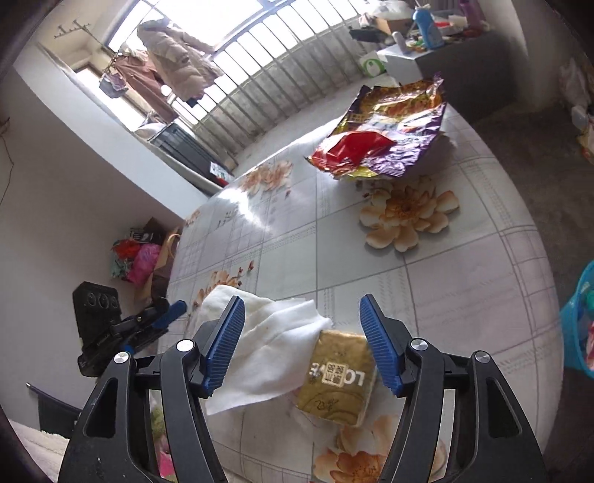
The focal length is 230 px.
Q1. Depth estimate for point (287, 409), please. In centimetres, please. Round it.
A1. Looks like 21 cm.

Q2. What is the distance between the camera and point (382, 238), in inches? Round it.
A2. Roughly 10 in from the viewpoint.

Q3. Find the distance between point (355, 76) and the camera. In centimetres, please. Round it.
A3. About 172 cm from the camera.

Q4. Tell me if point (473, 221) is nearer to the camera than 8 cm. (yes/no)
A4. no

